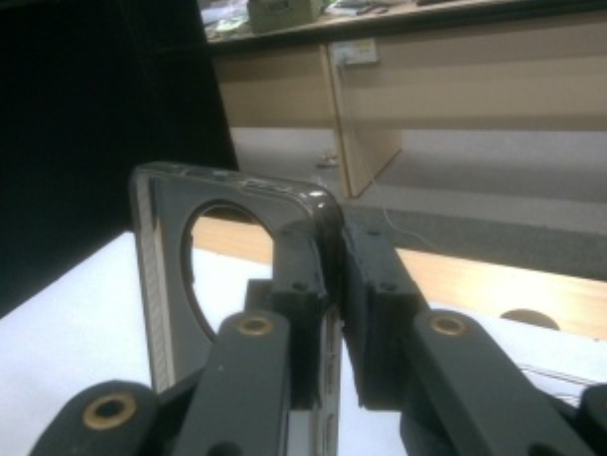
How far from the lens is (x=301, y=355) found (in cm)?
8.0

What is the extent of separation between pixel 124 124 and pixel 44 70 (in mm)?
299

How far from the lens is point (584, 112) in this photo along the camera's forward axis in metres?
1.41

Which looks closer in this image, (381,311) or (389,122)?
(381,311)

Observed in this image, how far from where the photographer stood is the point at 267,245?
0.57m

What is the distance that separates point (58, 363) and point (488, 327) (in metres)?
0.41

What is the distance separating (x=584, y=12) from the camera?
1.25m

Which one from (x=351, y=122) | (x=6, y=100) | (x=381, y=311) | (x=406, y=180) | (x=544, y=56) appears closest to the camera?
(x=381, y=311)

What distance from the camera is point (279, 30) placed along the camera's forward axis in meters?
1.70

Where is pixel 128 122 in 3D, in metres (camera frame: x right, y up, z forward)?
(-0.607, 0.365, 1.470)

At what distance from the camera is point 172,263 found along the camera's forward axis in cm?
15.0

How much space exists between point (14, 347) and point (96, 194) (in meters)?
0.99

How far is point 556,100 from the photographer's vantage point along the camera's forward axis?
4.660 feet

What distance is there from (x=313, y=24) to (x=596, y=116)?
1011 millimetres

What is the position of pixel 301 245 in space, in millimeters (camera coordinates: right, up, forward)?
(-1, -4, 98)

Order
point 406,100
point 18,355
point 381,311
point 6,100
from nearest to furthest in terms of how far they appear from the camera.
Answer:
point 381,311 → point 18,355 → point 6,100 → point 406,100

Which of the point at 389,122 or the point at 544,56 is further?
the point at 389,122

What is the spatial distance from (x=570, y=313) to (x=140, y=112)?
1.47 meters

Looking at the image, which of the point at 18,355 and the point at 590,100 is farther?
the point at 590,100

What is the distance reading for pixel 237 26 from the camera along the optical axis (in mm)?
1900

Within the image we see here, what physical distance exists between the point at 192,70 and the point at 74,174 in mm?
500

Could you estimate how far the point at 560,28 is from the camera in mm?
1300

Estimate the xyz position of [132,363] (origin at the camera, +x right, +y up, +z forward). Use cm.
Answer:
(-16.6, -13.1, 41.2)
